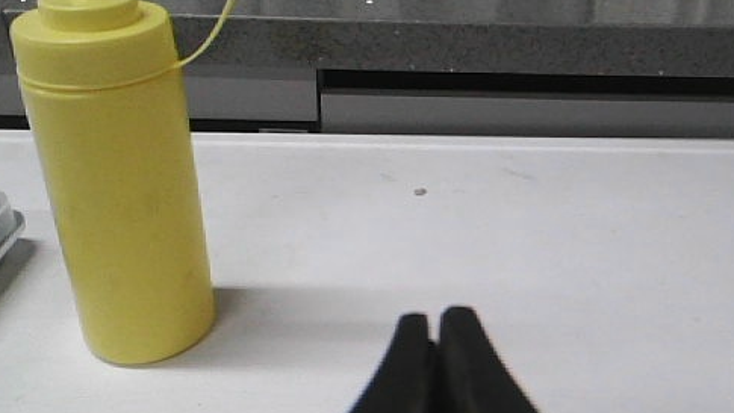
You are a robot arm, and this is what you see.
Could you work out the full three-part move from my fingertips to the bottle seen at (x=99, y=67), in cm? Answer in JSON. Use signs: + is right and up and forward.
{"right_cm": -13.5, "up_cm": 0.4, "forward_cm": 18.7}

